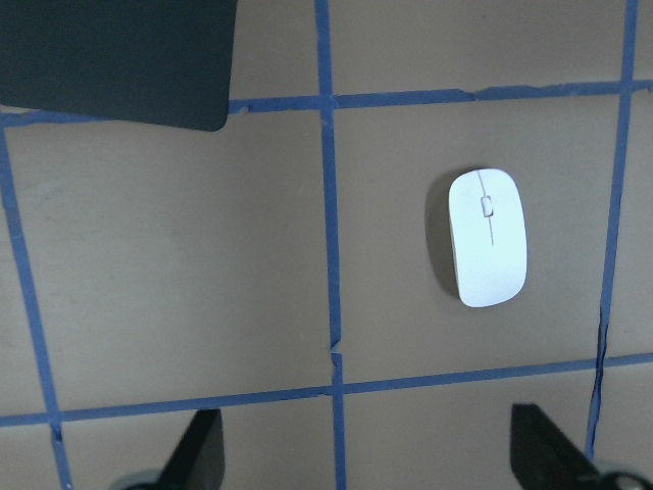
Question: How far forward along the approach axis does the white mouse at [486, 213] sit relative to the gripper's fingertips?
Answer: Around 21.3 cm.

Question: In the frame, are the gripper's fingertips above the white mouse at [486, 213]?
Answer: No.

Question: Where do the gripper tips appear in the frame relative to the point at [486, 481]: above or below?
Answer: Above.

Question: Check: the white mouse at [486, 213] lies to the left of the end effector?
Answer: No.

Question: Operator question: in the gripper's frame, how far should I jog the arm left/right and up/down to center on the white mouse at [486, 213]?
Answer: Right: 10.9 cm and up: 5.9 cm.

